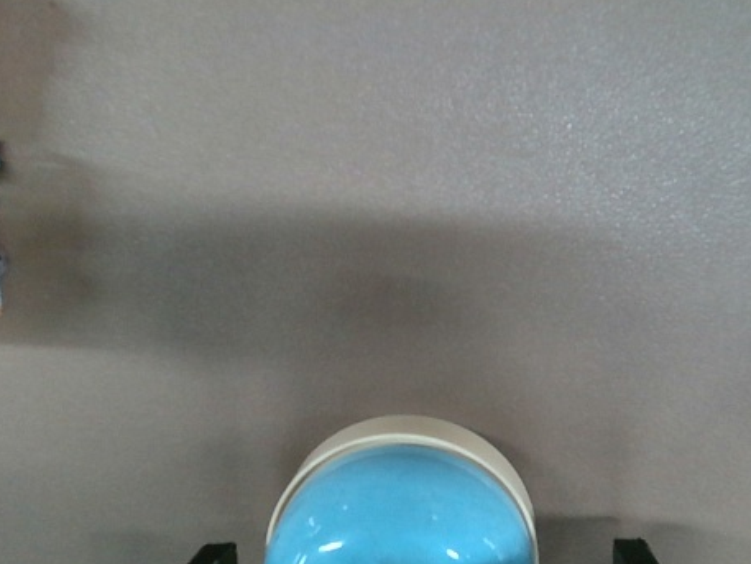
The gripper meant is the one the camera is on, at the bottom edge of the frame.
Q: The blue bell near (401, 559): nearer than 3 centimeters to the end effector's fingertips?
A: No.
